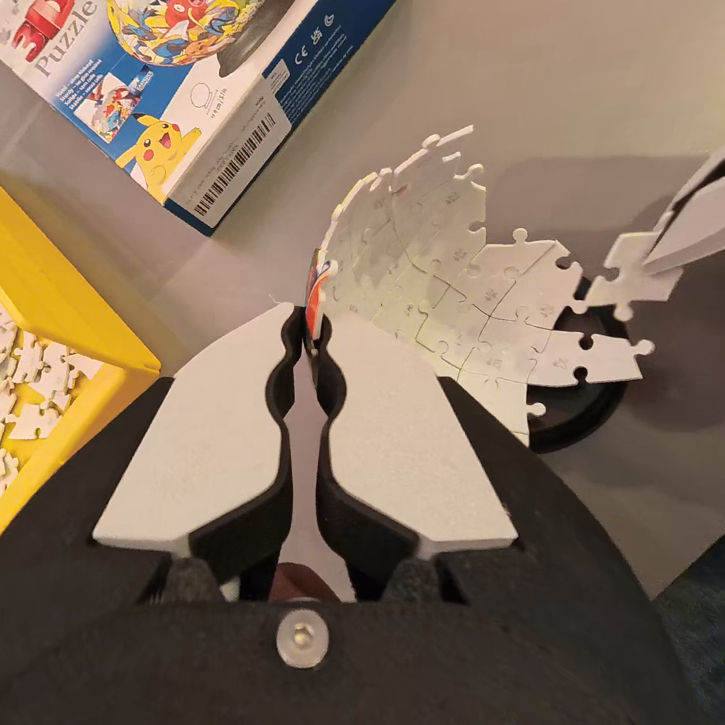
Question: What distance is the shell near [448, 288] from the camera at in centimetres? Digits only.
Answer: 19.4

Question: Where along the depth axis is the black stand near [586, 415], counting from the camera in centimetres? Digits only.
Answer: 19.8

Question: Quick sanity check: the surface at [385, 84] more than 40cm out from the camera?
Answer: No

